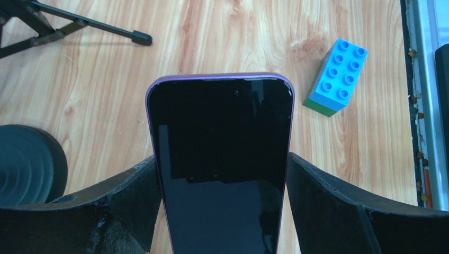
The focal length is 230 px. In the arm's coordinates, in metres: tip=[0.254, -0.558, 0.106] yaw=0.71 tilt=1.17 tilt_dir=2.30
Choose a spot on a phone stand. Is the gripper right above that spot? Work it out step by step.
Phone stand: pixel (36, 19)
Where the gripper would land: (226, 155)
Offset right in the picture: about -0.193 m
Offset up in the picture: about 0.141 m
Picture right, in the arm's axes = (cos(yaw), sin(yaw)) = (cos(0.71), sin(0.71)) = (0.758, 0.652)
Picture up, in the arm's axes = (-sin(yaw), cos(yaw)) = (-0.652, 0.758)
Move = offset right * picture right + offset up * picture up = -0.193 * (0.758, 0.652) + 0.141 * (-0.652, 0.758) = (-0.238, -0.019) m
Target = tip + move = (0.254, -0.558) + (-0.238, -0.019) = (0.016, -0.577) m
Distance to move = sqrt((-0.238)^2 + (-0.019)^2) = 0.239 m
Lined up (within 0.02 m)? 0.239 >= 0.02, so no
